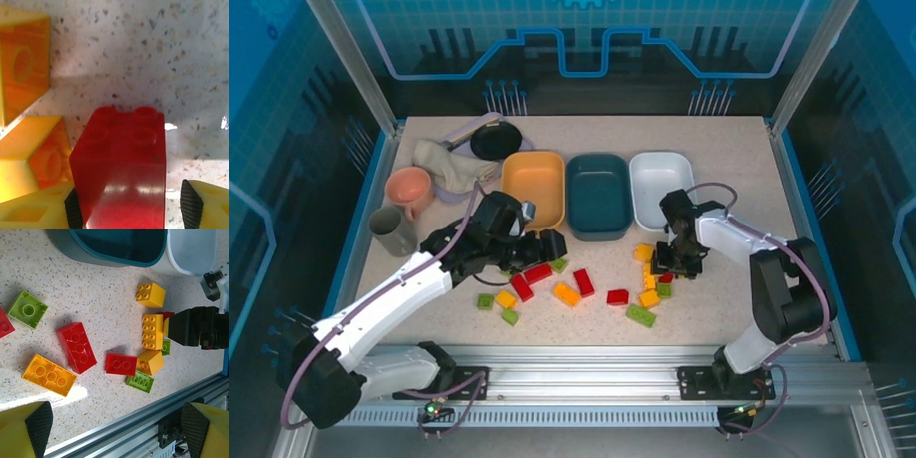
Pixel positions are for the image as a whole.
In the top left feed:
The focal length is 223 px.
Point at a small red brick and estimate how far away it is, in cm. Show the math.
Position in the image: (122, 157)
Endpoints: (72, 171), (165, 171)
Apparent size = 165 - 72 = 93 px
Actual size ≈ 3.1 cm
Distance = focal length * actual size / apparent size = 223 * 3.1 / 93 = 7.4 cm
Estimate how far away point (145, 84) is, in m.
0.090
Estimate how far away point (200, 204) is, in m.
0.070
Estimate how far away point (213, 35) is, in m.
0.079
